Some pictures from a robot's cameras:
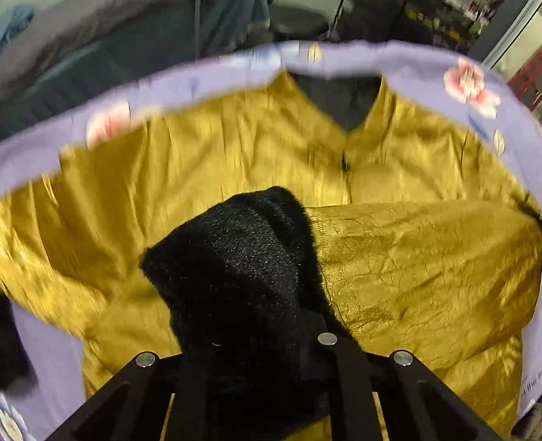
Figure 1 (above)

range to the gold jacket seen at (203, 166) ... 0.215 m
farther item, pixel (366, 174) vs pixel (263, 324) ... Pixel (366, 174)
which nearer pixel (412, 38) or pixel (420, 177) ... Pixel (420, 177)
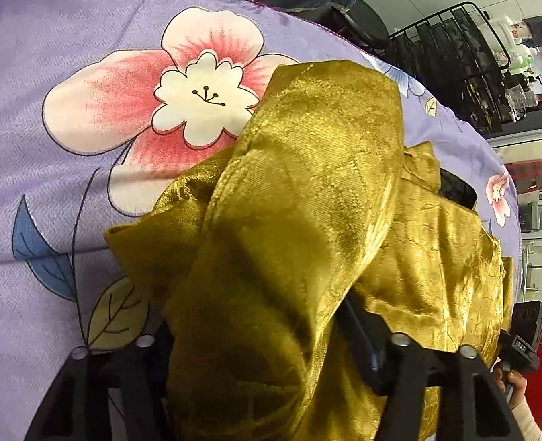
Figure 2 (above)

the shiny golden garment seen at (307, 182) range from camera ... 0.082 m
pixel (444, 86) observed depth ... 0.636 m
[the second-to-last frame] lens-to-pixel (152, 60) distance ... 0.611 m
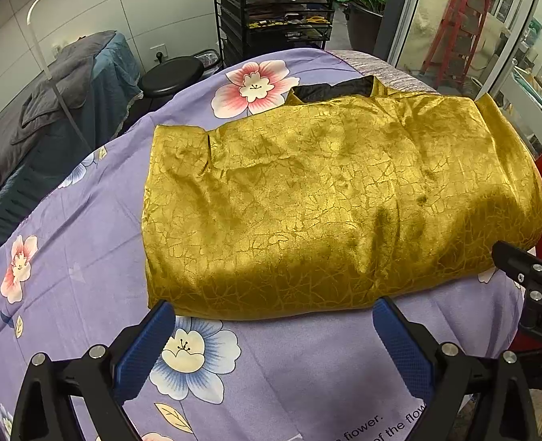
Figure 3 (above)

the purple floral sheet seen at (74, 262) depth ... 0.318 m
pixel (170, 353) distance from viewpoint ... 0.264 m
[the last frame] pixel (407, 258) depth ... 0.202 m
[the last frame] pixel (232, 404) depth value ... 0.232 m
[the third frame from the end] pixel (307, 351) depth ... 0.077 m
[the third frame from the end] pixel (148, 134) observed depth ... 0.210 m
